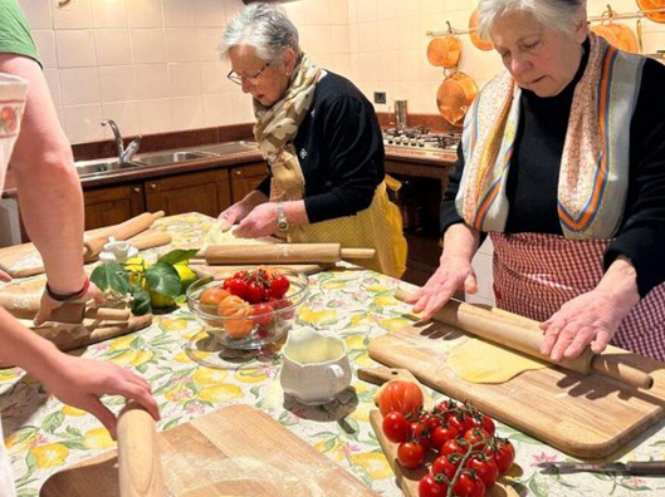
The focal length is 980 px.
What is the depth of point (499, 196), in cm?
224.7
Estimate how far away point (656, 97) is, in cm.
208.6
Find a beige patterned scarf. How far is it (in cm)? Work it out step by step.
Position in the image: (577, 158)
Endpoints: (459, 211), (637, 93)
Apparent span = sqrt((637 - 459)**2 + (211 - 93)**2) = 214 px
Physical span ~ 46.8 cm
Depth = focal length * physical span / apparent span = 980 * 46.8 / 214 = 214.3 cm
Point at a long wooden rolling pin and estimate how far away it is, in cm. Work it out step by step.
Position in the image: (532, 342)
Endpoints: (396, 291), (650, 384)
Apparent span = sqrt((650 - 396)**2 + (384 - 291)**2) = 270 px
Physical span ~ 50.2 cm
Depth = focal length * physical span / apparent span = 980 * 50.2 / 270 = 182.2 cm
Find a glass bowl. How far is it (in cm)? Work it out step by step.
Position in the image: (250, 315)
Endpoints: (200, 321), (302, 304)
Apparent span = sqrt((302 - 200)**2 + (321 - 304)**2) = 103 px
Physical span ~ 20.4 cm
Depth = focal length * physical span / apparent span = 980 * 20.4 / 103 = 194.1 cm
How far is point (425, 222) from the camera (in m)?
4.30
